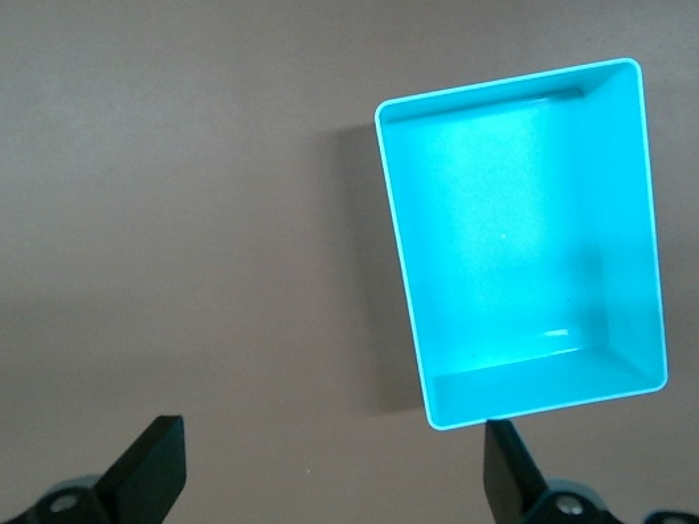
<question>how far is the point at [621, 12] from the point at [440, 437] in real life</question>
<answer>51.9cm</answer>
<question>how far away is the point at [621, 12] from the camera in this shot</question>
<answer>52.0cm</answer>
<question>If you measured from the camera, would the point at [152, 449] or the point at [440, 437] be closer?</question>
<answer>the point at [152, 449]</answer>
